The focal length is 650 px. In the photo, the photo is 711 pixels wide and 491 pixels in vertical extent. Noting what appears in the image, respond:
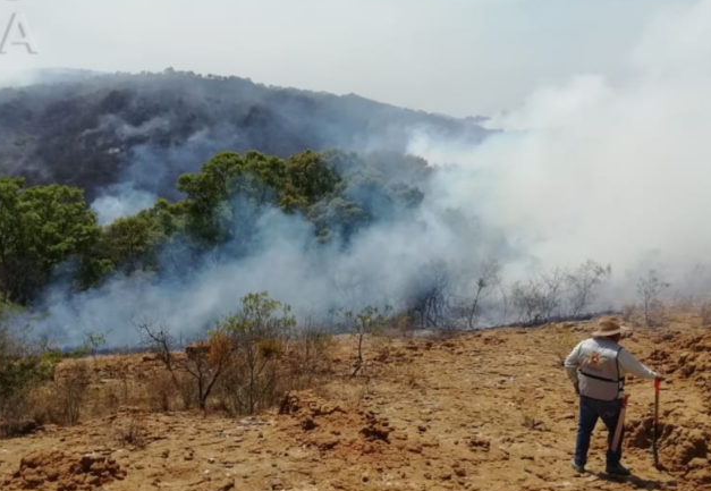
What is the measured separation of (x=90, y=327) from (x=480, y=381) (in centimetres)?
1246

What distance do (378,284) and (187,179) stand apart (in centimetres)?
649

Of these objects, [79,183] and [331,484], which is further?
[79,183]

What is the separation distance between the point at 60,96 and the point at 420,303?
53180mm

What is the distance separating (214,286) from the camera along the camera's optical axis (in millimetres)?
18855

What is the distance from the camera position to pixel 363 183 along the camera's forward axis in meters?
20.6

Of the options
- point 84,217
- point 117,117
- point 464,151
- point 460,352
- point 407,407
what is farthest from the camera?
point 117,117

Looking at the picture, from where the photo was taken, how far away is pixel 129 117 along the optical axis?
55323 millimetres

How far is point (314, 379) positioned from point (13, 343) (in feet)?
14.2

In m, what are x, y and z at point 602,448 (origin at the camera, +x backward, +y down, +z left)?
(-6.48, 1.97, -2.39)

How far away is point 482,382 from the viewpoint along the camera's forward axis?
31.3ft

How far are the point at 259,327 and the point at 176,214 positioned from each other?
10.9 meters

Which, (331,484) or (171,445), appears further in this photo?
(171,445)

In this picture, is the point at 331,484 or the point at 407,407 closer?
the point at 331,484

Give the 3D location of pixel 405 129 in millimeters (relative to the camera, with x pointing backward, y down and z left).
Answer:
(-64633, -11370, -4823)

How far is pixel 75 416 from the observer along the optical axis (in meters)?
7.44

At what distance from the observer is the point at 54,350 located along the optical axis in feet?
30.5

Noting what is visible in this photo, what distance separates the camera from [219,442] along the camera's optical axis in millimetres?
6354

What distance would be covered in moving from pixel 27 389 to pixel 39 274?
1025 centimetres

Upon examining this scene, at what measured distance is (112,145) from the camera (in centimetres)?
5177

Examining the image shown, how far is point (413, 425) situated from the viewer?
23.4ft

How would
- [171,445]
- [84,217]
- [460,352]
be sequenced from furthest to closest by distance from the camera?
[84,217] > [460,352] > [171,445]

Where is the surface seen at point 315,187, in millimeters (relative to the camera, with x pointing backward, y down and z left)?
(-20893, -1862, 1296)
